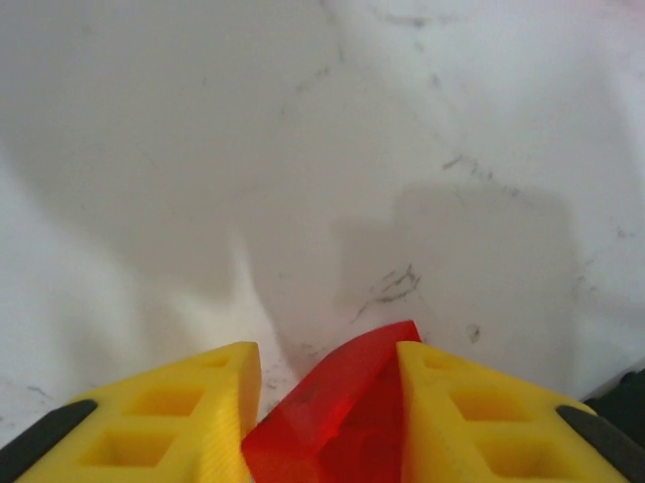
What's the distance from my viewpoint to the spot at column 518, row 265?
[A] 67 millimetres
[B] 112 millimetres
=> [B]
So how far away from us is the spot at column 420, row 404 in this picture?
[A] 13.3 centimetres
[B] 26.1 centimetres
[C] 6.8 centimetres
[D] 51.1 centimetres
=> [C]
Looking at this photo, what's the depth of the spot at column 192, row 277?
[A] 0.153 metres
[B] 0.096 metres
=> [B]
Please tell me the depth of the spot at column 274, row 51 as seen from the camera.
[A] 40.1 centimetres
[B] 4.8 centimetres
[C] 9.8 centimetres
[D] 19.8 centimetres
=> [C]
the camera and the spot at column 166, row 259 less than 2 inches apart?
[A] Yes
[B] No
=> [B]
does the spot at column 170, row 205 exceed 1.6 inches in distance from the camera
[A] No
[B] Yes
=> [B]
